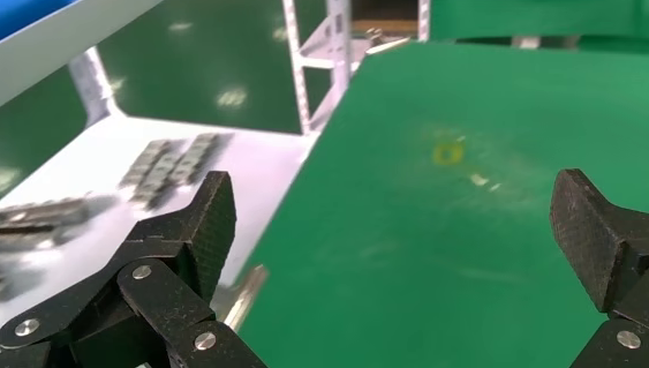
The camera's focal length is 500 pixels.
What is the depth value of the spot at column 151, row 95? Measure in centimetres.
214.8 cm

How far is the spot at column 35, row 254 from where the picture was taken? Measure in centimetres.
62.5 cm

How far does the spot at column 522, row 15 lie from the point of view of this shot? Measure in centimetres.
121.4 cm

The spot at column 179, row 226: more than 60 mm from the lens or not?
Yes

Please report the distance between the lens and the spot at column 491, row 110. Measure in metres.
0.620 m

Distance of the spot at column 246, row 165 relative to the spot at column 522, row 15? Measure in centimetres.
87.9 cm

